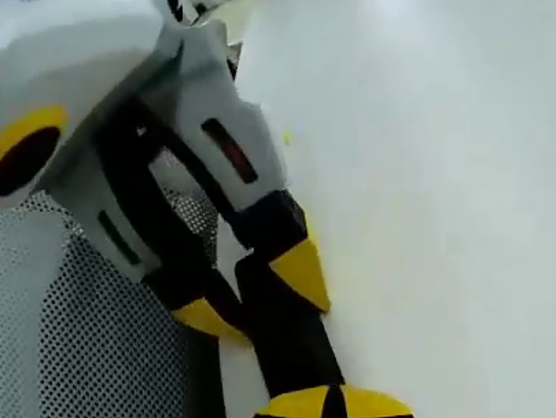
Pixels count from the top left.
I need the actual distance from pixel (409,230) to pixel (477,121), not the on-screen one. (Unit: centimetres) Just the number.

9.6

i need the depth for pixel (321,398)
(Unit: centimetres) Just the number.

8.5

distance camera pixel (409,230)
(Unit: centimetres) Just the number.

14.2

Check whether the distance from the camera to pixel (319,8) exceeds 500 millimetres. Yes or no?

no

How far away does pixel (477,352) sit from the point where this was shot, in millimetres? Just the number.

98

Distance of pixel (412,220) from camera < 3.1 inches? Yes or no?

no

